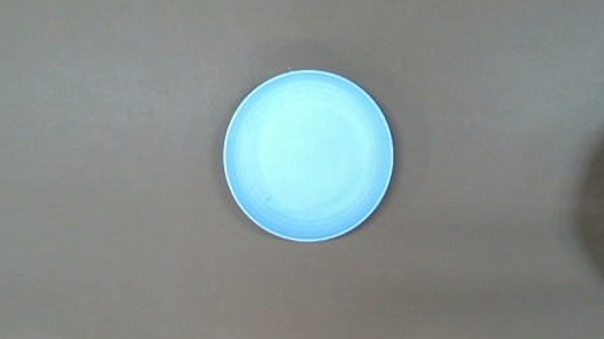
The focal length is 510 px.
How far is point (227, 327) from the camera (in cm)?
66.5
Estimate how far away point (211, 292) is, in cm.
65.8
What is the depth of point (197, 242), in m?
0.649
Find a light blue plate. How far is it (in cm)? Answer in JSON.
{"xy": [309, 140], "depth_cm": 61.3}
